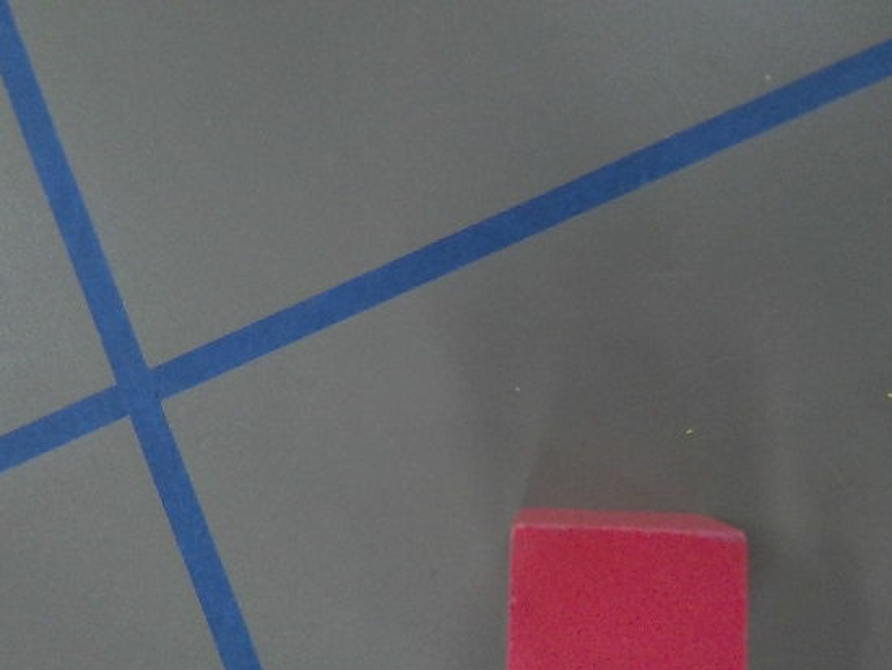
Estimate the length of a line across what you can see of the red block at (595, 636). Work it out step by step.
Actual size ≈ 5.0 cm
Endpoints: (508, 634), (744, 642)
Apparent size = sqrt((744 - 508)^2 + (642 - 634)^2) = 236 px
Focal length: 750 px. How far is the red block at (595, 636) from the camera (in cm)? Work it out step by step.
Distance = focal length * actual size / apparent size = 750 * 5.0 / 236 = 15.9 cm
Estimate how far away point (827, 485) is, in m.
0.211
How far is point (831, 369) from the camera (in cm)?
21.3
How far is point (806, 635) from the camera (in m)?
0.209
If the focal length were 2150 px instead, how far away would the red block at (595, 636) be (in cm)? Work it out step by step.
Distance = focal length * actual size / apparent size = 2150 * 5.0 / 236 = 45.6 cm
